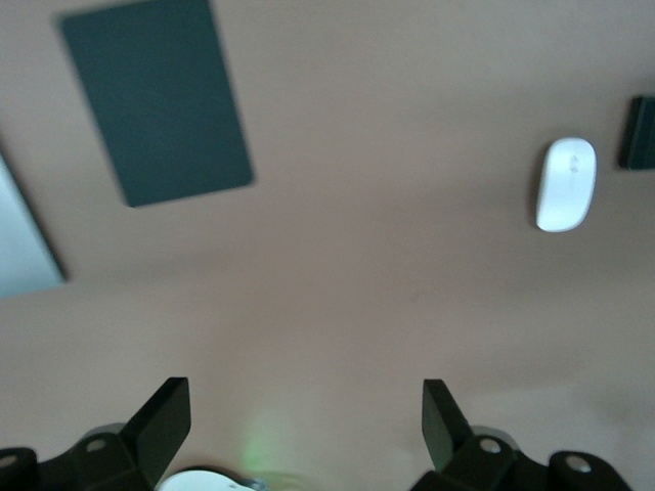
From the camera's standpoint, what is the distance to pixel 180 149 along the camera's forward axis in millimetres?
453

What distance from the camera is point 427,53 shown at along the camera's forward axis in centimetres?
42.4

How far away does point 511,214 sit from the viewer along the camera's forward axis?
0.495m

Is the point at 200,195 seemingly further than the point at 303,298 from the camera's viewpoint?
No

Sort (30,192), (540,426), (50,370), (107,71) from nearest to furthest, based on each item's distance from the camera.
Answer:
(107,71) < (30,192) < (50,370) < (540,426)

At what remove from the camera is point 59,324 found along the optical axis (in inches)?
21.21

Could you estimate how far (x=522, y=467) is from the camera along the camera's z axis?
0.101m

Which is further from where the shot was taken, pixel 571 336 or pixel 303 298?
pixel 571 336

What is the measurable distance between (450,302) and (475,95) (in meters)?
0.264

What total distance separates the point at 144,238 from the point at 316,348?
10.71 inches

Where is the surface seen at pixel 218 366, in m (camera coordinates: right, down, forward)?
(-0.162, 0.169, 0.573)

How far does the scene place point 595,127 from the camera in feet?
1.503

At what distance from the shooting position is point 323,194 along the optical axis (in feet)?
1.575

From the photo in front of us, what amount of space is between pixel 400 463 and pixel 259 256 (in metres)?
0.433

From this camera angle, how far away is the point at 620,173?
479mm

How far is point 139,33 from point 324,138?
220mm

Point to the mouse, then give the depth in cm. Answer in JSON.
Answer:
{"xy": [565, 184], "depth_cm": 45.7}

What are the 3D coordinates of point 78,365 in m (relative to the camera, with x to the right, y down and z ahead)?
(-0.363, 0.167, 0.566)
